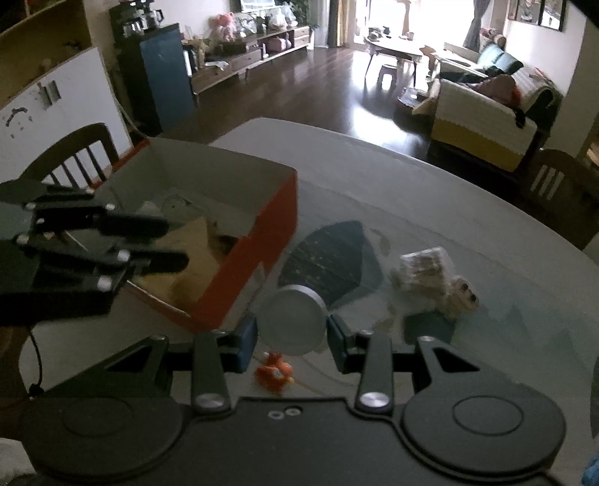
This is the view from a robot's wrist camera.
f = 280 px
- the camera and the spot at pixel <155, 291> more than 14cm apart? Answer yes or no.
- yes
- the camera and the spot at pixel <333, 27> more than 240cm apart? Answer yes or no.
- yes
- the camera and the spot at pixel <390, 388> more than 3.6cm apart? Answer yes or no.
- yes
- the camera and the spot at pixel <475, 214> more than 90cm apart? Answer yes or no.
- no
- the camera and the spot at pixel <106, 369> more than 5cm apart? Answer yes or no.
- yes
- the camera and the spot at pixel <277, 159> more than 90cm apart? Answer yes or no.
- no
